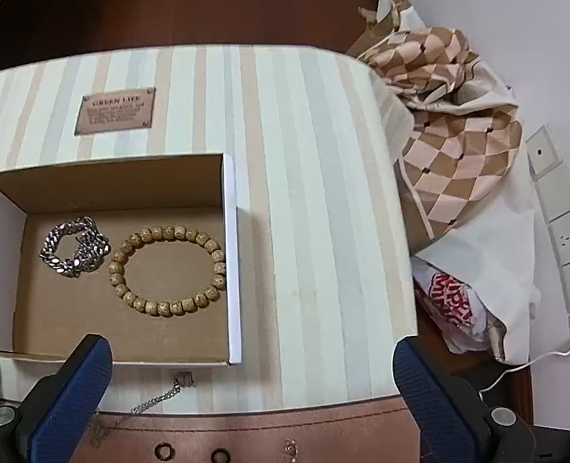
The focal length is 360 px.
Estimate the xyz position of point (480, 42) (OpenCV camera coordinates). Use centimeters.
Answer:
(48.8, -45.9, 71.2)

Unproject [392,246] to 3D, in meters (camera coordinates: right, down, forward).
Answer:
(0.086, 0.012, 0.283)

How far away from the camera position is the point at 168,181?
0.762 ft

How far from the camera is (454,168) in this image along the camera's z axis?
0.626 m

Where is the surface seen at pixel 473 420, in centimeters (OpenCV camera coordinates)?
(4.4, 4.3, 6.7)

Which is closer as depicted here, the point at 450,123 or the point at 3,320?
the point at 3,320

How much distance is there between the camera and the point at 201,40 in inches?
37.32

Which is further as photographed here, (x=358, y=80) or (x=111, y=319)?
(x=358, y=80)

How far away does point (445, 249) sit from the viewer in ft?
2.064

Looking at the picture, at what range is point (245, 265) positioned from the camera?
10.31 inches

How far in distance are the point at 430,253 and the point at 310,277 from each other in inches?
18.16

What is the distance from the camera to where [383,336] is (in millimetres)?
256

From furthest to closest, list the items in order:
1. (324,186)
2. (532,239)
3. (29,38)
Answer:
(29,38)
(532,239)
(324,186)

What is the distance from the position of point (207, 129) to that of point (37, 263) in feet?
0.593

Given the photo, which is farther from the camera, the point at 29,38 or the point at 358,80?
the point at 29,38

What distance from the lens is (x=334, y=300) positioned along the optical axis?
0.857 feet

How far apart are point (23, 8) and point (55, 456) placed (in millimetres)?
1616

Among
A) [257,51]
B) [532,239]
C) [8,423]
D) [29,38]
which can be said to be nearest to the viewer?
[8,423]

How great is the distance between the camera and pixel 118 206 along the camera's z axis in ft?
0.836

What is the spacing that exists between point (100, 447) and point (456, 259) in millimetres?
603

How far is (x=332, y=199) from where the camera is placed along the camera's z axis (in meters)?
0.290

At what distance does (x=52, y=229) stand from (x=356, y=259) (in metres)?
0.238

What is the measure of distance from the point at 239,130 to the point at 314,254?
12.4 cm
